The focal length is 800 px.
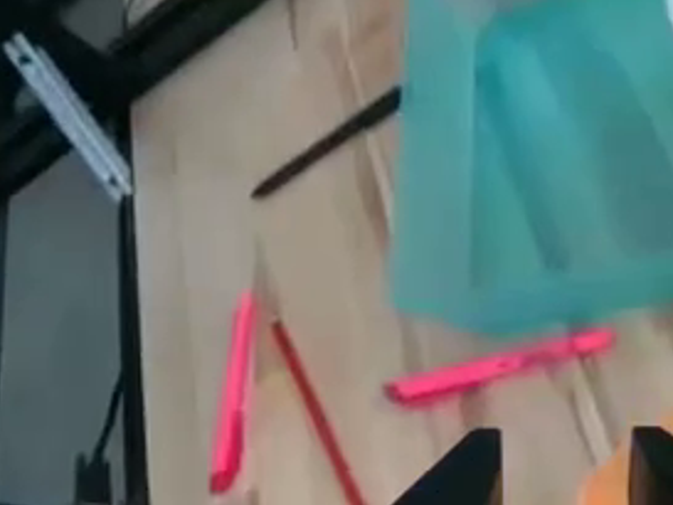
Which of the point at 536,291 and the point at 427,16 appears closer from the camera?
the point at 536,291

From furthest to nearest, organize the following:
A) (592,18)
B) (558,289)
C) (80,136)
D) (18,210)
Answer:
1. (18,210)
2. (80,136)
3. (592,18)
4. (558,289)

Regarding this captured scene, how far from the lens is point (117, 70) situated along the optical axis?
0.80 meters

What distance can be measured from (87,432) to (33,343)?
0.46 meters

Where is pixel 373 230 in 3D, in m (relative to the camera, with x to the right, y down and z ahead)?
(0.027, -0.014, 0.542)

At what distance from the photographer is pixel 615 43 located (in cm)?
48.0

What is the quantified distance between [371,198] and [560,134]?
0.14 m

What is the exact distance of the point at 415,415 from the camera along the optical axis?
457 mm

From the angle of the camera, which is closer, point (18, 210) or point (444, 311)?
point (444, 311)

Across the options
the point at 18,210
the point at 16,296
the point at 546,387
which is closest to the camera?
the point at 546,387

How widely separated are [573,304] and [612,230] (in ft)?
0.20

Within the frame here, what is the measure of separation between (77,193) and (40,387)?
647 millimetres

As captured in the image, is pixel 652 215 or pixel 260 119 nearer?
pixel 652 215

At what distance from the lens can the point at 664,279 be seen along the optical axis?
1.189 ft

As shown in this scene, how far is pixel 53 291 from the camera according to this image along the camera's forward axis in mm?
2534

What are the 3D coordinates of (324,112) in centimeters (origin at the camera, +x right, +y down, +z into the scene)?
(-0.6, -10.5, 62.8)

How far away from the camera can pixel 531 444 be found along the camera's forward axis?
1.320 ft

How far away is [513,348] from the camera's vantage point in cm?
43.2

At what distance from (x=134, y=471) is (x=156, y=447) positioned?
0.02m

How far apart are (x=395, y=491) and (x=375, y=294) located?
0.424 feet

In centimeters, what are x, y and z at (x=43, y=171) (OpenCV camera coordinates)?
(-28.4, -7.8, 87.8)

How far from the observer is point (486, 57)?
1.782 feet

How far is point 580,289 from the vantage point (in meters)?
0.38
